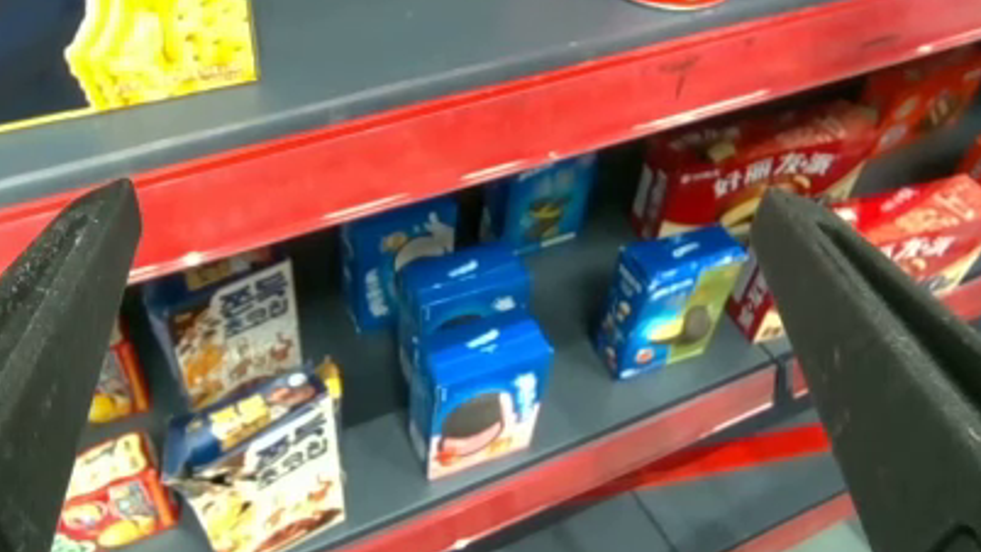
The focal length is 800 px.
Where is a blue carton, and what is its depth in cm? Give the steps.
Location: (538, 201)
Endpoints: (480, 226), (590, 192)
Size in pixels = sqrt((590 - 480)**2 + (226 - 192)**2) = 115 px
Physical size ~ 12.1 cm
Distance from the camera = focal length * physical size / size in pixels = 800 * 12.1 / 115 = 84.2 cm
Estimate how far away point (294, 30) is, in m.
0.324
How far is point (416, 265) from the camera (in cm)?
65.7
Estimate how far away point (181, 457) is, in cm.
50.9
